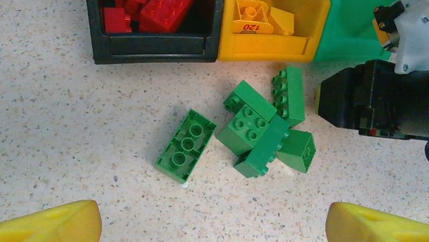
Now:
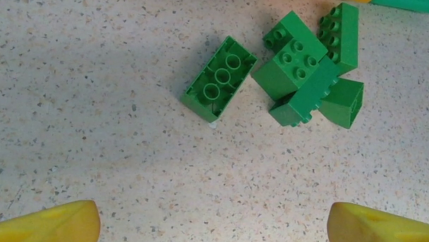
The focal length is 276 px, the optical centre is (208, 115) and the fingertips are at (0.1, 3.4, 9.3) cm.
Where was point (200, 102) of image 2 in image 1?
[171, 168]
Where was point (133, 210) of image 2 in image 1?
out of view
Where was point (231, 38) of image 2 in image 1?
[192, 110]
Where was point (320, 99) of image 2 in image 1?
[275, 151]
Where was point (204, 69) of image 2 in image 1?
[172, 139]
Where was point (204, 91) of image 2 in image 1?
[173, 159]
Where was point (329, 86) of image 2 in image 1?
[281, 140]
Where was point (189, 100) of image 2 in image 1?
[161, 168]
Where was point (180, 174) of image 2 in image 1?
[159, 232]
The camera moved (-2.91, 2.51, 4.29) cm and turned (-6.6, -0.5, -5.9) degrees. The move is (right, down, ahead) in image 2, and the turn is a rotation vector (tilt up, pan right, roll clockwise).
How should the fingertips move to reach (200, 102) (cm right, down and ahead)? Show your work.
Same point in image 1: (171, 168)
Lens distortion: small
Corrected for the turn = (171, 168) rotated by (6.6, 0.5, 5.9) degrees = (170, 132)
Parallax in x = 170 - 200 = -30 px
Pixels from centre = 170 - 208 = -38 px
Depth = (focal length × move right - pixels from centre × move ahead) / parallax = (276 × (-2.91) - (-38) × 4.29) / (-30) = (-803.16 - (-163.02)) / (-30) = -640.14 / (-30) = 21.3 cm
Right of the camera = (x - centre x) × depth / focal length = (200 - 208) × 21.3 / 276 = -0.6 cm
Down from the camera = (y - centre y) × depth / focal length = (102 - 115) × 21.3 / 276 = -1.0 cm
From the fingertips = (right, down, depth) - fingertips = (-0.6, -1.0, 21.3) - (0.1, 3.4, 9.3) = (-0.7, -4.4, 12.0) cm
Between the fingers? no
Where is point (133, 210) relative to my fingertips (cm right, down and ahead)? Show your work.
Same point in image 1: out of view, so can't triangulate
Depth ≈ 19.4 cm
Right of the camera = (x - centre x) × depth / focal length = (133 - 208) × 19.4 / 276 = -5.3 cm
Down from the camera = (y - centre y) × depth / focal length = (210 - 115) × 19.4 / 276 = 6.7 cm
From the fingertips = (right, down, depth) - fingertips = (-5.3, 6.7, 19.4) - (0.1, 3.4, 9.3) = (-5.4, 3.3, 10.1) cm
Between the fingers? no
